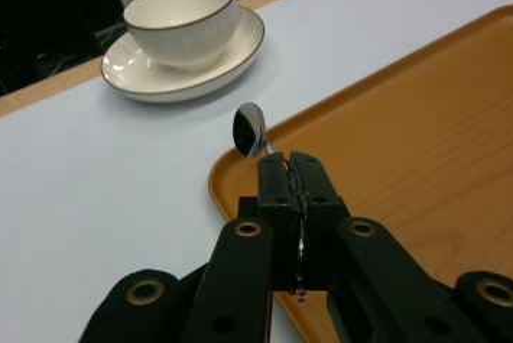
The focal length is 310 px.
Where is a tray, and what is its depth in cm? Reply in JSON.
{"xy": [434, 139], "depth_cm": 24.0}
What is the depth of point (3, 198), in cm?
27.5
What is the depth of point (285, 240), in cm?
8.3
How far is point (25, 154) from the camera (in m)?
0.310
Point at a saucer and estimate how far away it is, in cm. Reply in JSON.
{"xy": [149, 81], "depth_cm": 34.2}
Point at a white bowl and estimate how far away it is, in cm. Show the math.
Location: (181, 26)
Edge pixels: (130, 33), (233, 33)
Span in the image = 233 - 130 = 103 px
Physical span ≈ 9.7 cm
Distance = focal length × physical span / span in the image = 310 × 9.7 / 103 = 29.2 cm
